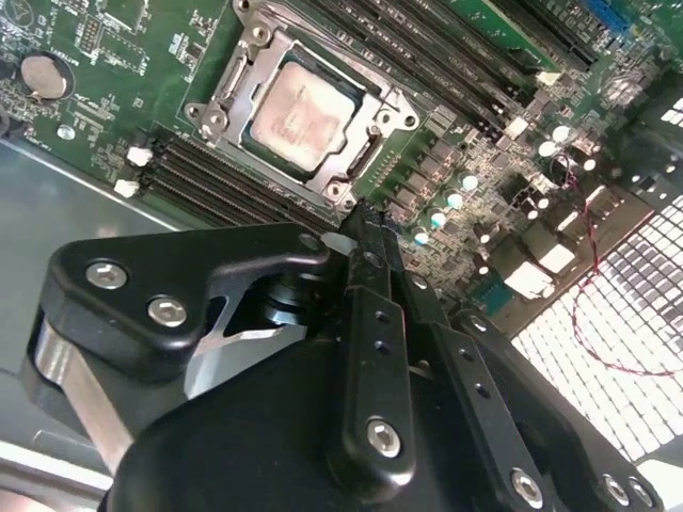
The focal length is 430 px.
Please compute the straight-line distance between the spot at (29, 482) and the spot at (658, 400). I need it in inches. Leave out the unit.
9
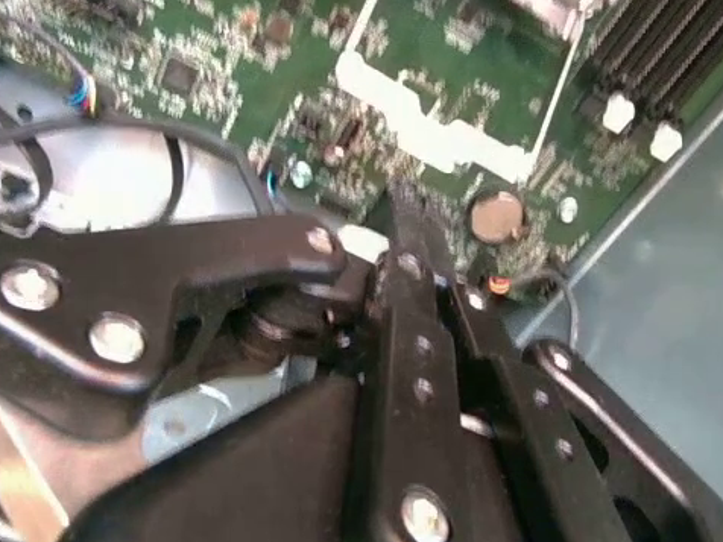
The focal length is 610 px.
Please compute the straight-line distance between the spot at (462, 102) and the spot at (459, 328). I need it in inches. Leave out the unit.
4
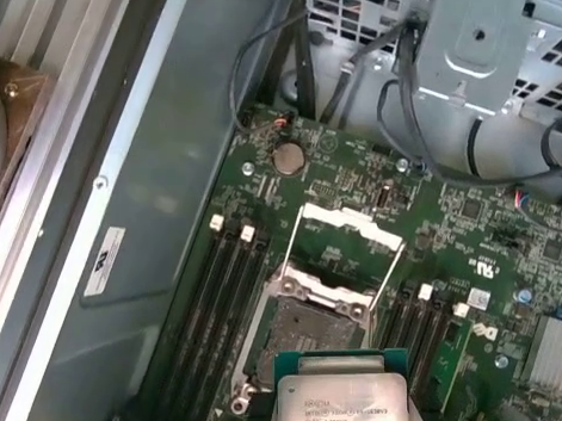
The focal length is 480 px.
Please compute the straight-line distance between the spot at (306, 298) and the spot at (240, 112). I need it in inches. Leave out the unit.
5
